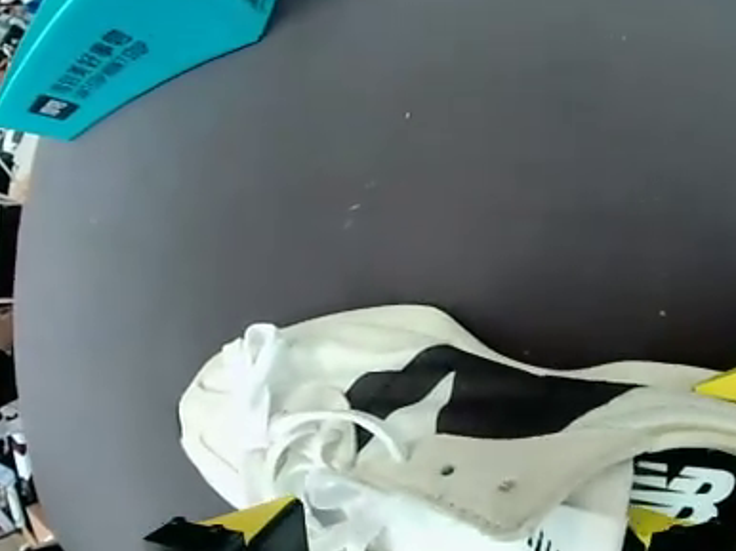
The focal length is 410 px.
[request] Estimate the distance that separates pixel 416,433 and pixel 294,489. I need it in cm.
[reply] It's about 5.1 cm.
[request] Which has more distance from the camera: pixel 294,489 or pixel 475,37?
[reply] Pixel 475,37, it's more distant.
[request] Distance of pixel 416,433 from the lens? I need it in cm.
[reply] Around 10.6 cm.
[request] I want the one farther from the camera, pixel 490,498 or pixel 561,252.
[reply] Pixel 561,252 is further.
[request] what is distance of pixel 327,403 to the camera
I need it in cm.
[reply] I'd say 13.7 cm.
